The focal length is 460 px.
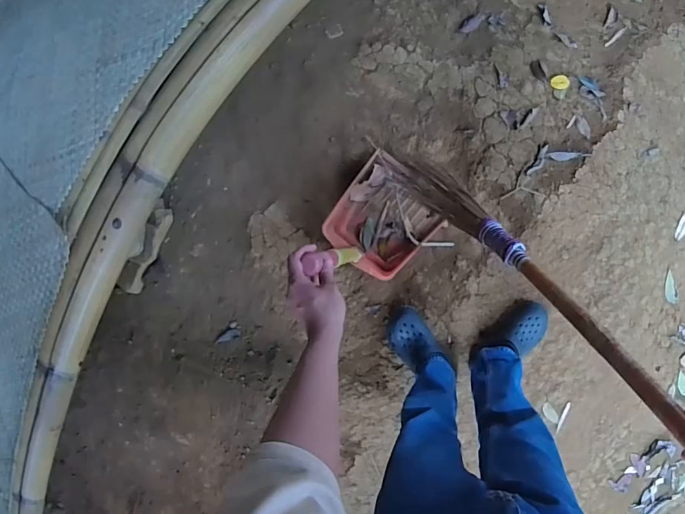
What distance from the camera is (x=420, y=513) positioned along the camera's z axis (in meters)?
0.539

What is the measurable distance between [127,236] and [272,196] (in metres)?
0.602

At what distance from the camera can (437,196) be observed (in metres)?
0.922

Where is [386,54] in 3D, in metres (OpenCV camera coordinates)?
(0.099, -0.585, 1.242)

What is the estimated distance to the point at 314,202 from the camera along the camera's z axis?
131.1cm

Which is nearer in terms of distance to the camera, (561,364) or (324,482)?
(324,482)

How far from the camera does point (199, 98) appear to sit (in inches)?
28.20

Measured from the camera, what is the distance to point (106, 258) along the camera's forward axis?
75.9 cm

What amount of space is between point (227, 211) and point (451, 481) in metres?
1.003

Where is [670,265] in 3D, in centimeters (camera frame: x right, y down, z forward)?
(97.3, 1.4, 113.0)

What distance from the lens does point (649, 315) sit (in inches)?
45.42

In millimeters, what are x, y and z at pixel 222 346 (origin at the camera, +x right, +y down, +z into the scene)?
(-389, 271, 1408)

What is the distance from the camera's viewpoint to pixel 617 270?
45.94 inches

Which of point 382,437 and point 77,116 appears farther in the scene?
point 382,437

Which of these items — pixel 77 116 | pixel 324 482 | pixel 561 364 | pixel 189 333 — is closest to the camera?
pixel 324 482

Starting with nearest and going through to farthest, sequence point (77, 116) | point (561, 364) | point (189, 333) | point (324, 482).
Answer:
point (324, 482)
point (77, 116)
point (561, 364)
point (189, 333)

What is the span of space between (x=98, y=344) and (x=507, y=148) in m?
1.452

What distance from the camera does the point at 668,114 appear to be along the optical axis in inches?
43.45

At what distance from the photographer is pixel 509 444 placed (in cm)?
74.6

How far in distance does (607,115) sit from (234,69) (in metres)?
1.056

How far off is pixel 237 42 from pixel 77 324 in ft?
1.887

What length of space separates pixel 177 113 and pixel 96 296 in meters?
0.356
